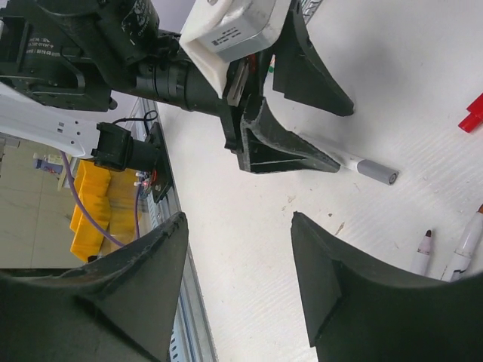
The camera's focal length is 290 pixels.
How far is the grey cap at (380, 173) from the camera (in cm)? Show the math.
Actual size ~ 3.6 cm
Edges: (357, 164), (396, 179)
Size in the image = sqrt((396 - 357)**2 + (179 - 164)**2) = 42 px
Depth = focal length * actual size / size in the image = 290 * 3.6 / 42 = 24.9 cm
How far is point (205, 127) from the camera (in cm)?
49.6
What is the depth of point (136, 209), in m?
0.66
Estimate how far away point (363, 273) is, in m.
0.07
